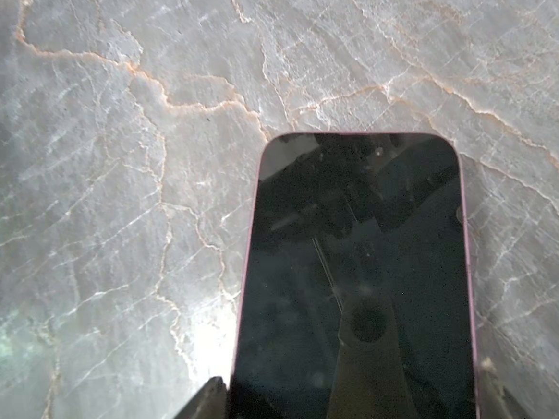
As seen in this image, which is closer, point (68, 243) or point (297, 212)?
point (297, 212)

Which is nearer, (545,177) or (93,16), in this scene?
(545,177)

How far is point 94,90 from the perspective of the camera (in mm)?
203

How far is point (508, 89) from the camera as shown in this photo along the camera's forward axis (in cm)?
13.7

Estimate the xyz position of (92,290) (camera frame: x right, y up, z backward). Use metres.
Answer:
(-0.079, -0.033, -0.164)

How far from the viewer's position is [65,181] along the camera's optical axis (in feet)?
0.617

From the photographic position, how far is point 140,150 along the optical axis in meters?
0.182

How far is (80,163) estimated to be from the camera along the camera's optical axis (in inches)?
7.45

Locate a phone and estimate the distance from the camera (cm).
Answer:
(355, 259), 10.3 cm

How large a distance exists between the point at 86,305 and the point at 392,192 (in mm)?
140

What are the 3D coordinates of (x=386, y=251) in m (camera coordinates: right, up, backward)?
(0.035, -0.013, -0.101)

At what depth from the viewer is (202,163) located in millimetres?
170

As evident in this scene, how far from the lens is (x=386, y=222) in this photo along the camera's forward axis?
10.4 cm

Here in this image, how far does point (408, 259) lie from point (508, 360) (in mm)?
57

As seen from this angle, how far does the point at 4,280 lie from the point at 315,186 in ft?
0.504

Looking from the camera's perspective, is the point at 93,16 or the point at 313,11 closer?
the point at 313,11

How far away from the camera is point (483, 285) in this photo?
11.6 cm

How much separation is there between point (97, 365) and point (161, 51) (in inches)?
5.95
